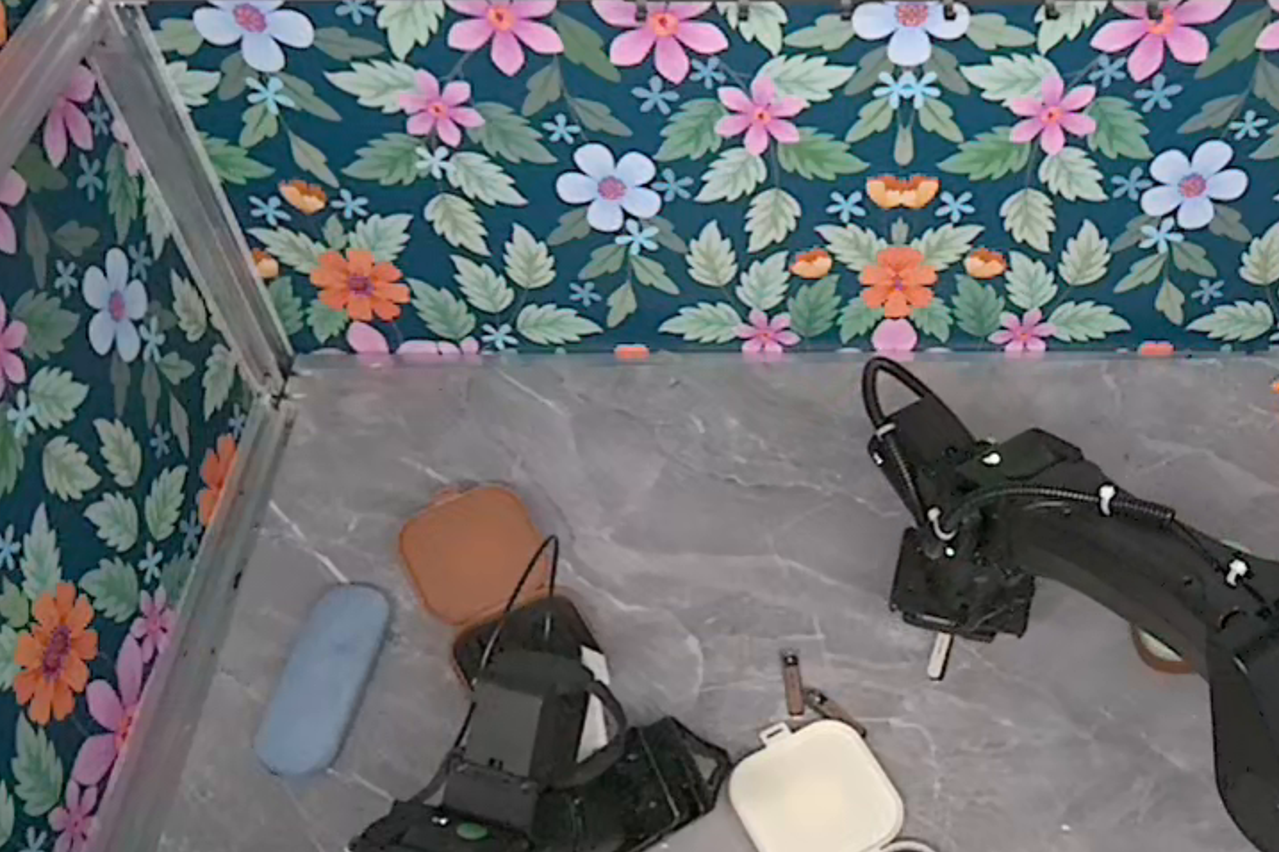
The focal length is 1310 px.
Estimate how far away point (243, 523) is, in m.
1.154
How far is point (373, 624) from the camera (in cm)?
103.1
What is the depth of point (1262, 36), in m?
1.016
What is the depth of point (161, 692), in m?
1.065
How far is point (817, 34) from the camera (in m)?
1.011
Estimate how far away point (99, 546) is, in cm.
102.1
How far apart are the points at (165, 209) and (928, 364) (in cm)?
67.9
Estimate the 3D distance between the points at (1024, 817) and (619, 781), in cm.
31.5
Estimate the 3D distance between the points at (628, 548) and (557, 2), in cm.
43.4
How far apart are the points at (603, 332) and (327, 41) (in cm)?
35.1
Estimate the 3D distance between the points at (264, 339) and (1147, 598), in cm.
90.4
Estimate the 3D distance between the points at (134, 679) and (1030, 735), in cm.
72.0
